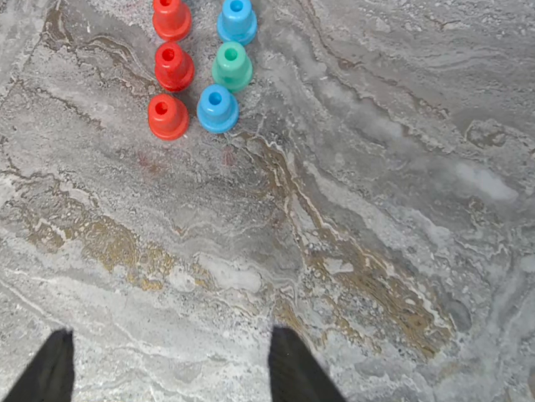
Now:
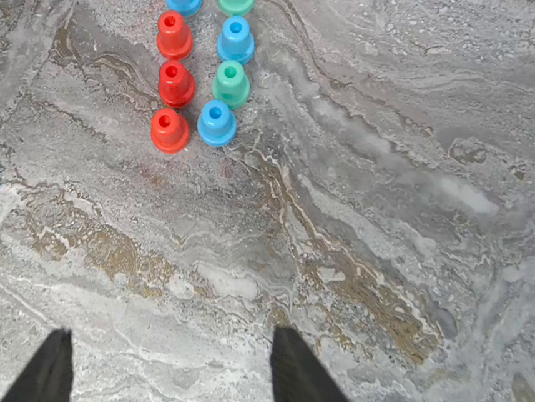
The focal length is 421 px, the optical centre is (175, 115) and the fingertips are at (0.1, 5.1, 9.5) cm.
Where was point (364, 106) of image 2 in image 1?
[374, 87]
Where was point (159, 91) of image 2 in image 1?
[156, 75]
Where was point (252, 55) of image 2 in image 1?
[255, 34]
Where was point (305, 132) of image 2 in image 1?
[311, 116]
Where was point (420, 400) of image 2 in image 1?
[431, 394]
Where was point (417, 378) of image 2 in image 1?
[428, 372]
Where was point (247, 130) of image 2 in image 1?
[250, 115]
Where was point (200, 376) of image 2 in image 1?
[202, 369]
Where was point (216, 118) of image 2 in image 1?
[216, 104]
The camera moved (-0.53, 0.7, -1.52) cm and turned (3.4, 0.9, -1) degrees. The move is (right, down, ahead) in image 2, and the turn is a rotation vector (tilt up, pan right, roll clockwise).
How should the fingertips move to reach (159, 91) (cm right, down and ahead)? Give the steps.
Same point in image 1: (156, 75)
Lens distortion: small
Without the rotation = (156, 75) rotated by (-3.4, -0.9, 1) degrees = (150, 100)
Shift in x = 150 - 159 = -9 px, too small to triangulate
Depth: about 28.6 cm
Right of the camera = (x - centre x) * depth / focal length = (159 - 175) * 28.6 / 421 = -1.1 cm
Down from the camera = (y - centre y) * depth / focal length = (91 - 115) * 28.6 / 421 = -1.6 cm
Offset = (right, down, depth) - fingertips = (-1.1, -1.6, 28.6) - (0.1, 5.1, 9.5) = (-1.2, -6.7, 19.1) cm
Between the fingers? no
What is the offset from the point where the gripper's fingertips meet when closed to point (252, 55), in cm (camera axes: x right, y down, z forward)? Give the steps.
Same point in image 1: (255, 34)
Lens distortion: small
Without the rotation = (255, 34) rotated by (-3.4, -0.9, 1) degrees = (249, 61)
Shift in y = 61 - 55 = 6 px, too small to triangulate
Depth: about 29.1 cm
Right of the camera: about 5.3 cm
Down from the camera: about -3.9 cm
Offset = (right, down, depth) - fingertips = (5.3, -3.9, 29.1) - (0.1, 5.1, 9.5) = (5.2, -9.0, 19.6) cm
Between the fingers? no
